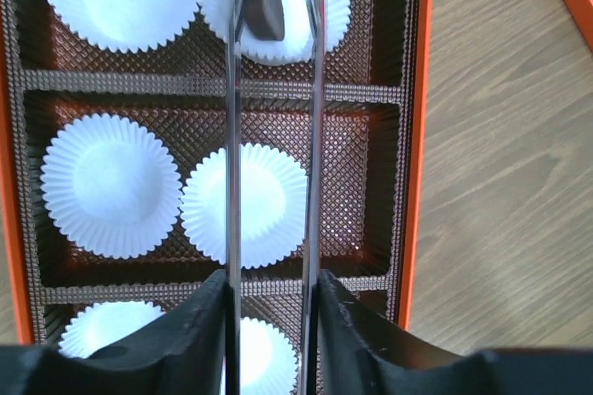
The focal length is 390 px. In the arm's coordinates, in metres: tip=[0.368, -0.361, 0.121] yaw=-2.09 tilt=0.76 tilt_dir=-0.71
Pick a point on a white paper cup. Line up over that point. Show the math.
White paper cup: pixel (111, 184)
Going straight down, the gripper lands at: (251, 247)
Gap right in the image ≈ -0.072 m
Gap up in the image ≈ 0.036 m
Image right, in the arm's axes = (cos(yaw), sin(yaw)) = (cos(-2.09), sin(-2.09)) = (-0.496, -0.868)
Image up, in the arm's axes = (-sin(yaw), cos(yaw)) = (0.868, -0.496)
Move = gap right × image right + gap up × image up = -0.072 × (-0.496, -0.868) + 0.036 × (0.868, -0.496) = (0.067, 0.045) m
New position = tip + move = (0.368, -0.361) + (0.067, 0.045) = (0.435, -0.316) m
Length of the move = √(0.067² + 0.045²) = 0.081 m
Lined up before the move (within 0.02 m)? 0.081 ≥ 0.02, so no
